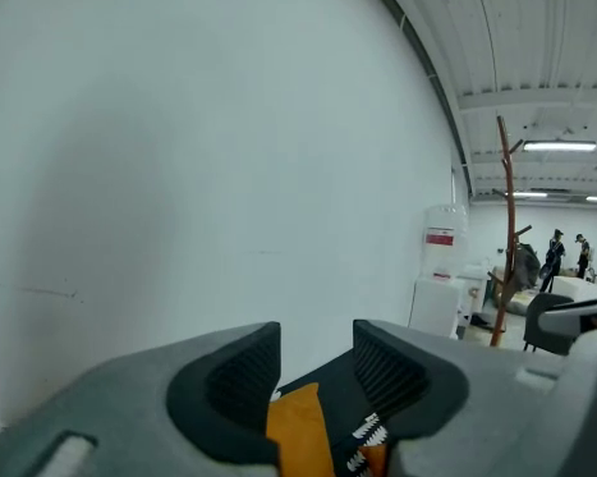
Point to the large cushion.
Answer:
(299, 452)

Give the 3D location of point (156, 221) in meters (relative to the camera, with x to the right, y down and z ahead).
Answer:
(-0.225, -0.024, 0.274)

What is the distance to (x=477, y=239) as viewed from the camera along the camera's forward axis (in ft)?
15.281

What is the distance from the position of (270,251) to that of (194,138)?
0.259m

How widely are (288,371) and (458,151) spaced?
3845mm

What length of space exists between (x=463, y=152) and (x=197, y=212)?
3937 mm

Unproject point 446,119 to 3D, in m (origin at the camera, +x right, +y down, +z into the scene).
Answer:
(1.868, -1.525, 1.799)

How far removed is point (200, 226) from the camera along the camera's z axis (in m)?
0.318

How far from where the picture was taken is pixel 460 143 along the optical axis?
2.231m

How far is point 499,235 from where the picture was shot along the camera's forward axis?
4.113m

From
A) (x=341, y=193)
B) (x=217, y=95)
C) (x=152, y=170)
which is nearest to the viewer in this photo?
(x=152, y=170)

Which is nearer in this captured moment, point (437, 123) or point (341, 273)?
point (341, 273)

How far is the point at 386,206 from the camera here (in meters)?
0.731

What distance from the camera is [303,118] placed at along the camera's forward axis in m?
0.432

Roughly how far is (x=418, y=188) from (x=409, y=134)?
1.055 feet

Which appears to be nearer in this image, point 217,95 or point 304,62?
point 217,95

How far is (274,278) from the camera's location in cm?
42.2

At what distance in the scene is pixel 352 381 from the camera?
0.544m
